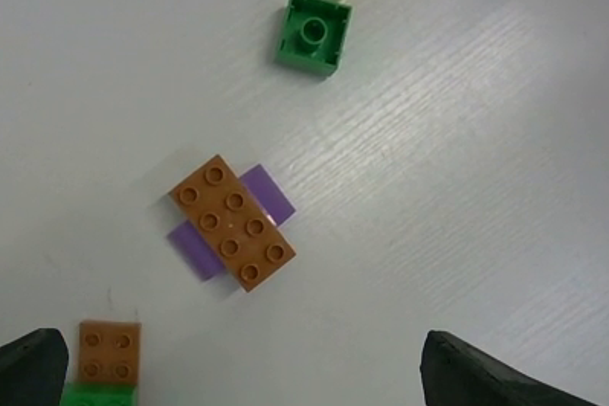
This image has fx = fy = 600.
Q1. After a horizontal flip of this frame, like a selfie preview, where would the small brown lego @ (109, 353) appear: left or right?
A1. right

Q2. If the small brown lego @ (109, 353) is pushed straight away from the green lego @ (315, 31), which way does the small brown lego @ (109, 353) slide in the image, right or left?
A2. left

